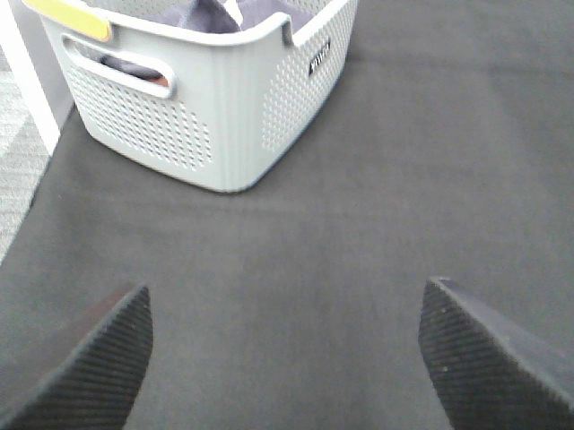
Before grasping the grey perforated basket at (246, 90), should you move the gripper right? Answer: no
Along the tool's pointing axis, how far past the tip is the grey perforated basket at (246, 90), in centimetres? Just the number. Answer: 29.4
